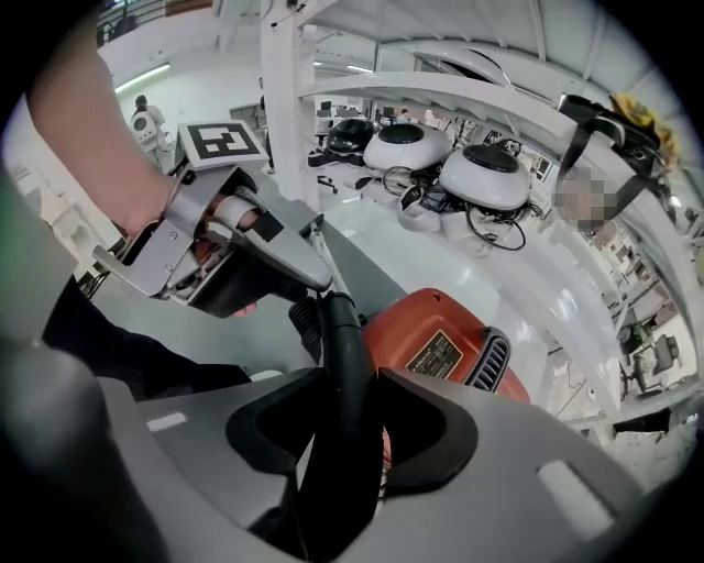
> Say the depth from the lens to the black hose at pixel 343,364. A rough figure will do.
4 in
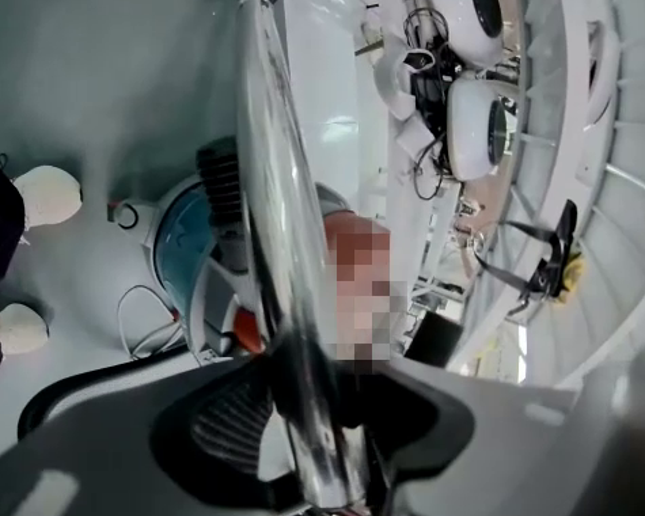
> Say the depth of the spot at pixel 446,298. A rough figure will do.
49 in
